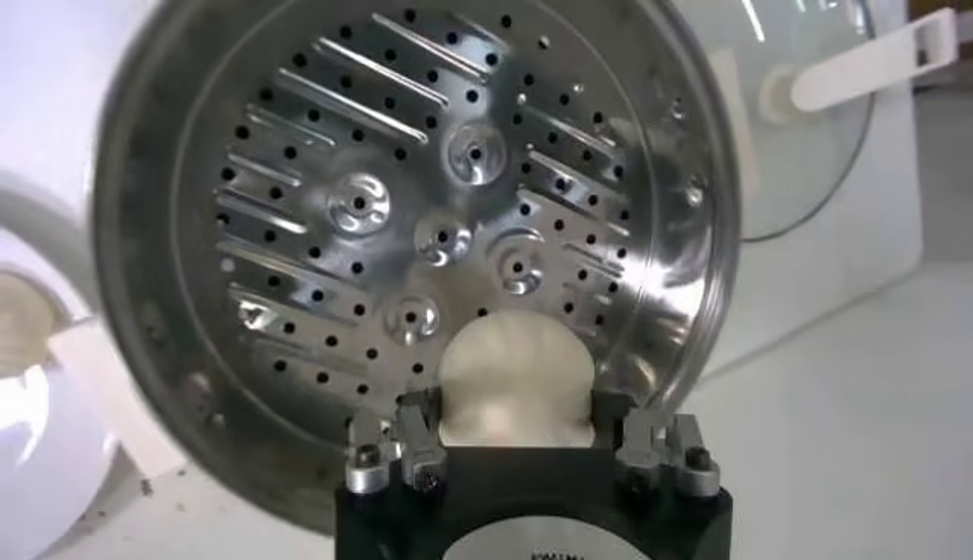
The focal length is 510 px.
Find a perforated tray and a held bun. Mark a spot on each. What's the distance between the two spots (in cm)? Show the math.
Perforated tray: at (412, 229), depth ≈ 29.0 cm
Held bun: at (511, 381), depth ≈ 22.9 cm
Difference in the image plane ≈ 9.3 cm
Depth difference = 29.0 − 22.9 = 6.1 cm
Straight-line distance = √(difference in the image plane² + depth difference²) = √(9.3² + 6.1²) = 11.1 cm
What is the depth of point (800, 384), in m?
0.498
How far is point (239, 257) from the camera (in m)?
0.270
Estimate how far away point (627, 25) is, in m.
0.254
